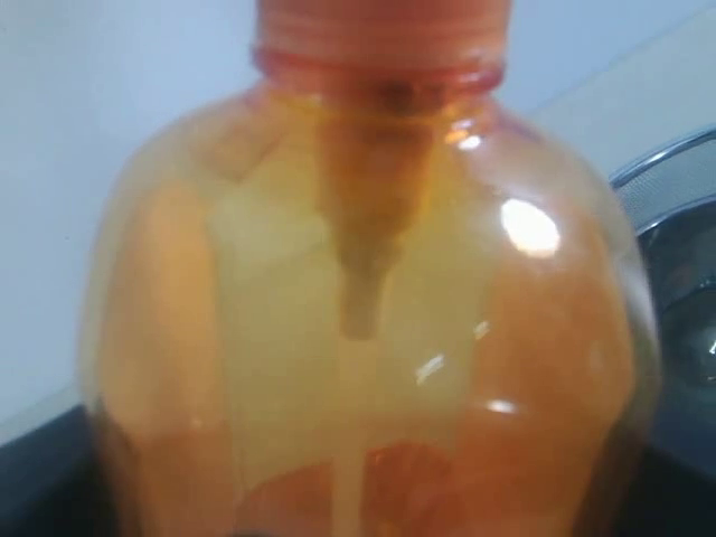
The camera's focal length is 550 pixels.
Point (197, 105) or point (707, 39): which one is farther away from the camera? Point (707, 39).
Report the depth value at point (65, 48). About 0.380 meters.
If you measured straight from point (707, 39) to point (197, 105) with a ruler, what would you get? About 0.461 meters.
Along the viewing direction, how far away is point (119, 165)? About 0.426 meters.
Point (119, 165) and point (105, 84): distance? About 0.060 meters.
